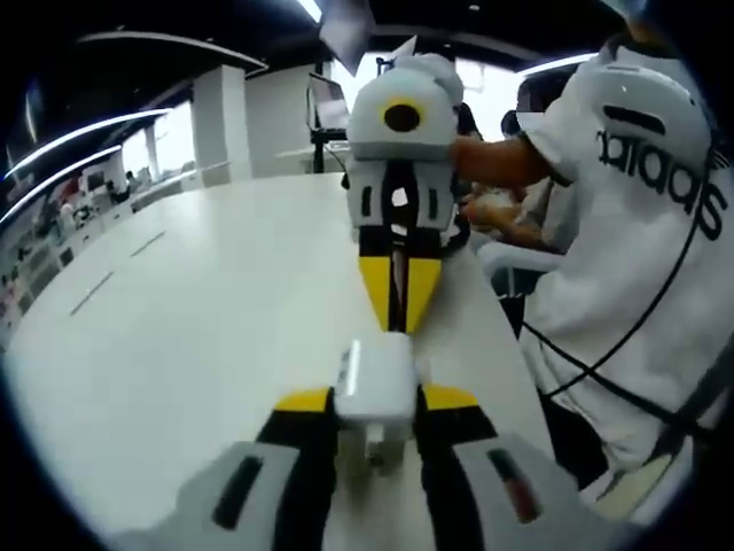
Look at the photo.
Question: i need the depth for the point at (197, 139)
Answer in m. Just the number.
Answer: 2.997

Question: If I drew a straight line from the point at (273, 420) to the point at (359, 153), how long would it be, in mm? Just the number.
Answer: 176

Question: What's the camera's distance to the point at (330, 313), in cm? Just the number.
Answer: 18.6

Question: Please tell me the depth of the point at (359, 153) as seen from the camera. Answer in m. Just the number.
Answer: 0.167

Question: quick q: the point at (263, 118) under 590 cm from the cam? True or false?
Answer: True

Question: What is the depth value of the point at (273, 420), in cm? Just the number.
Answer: 7.1

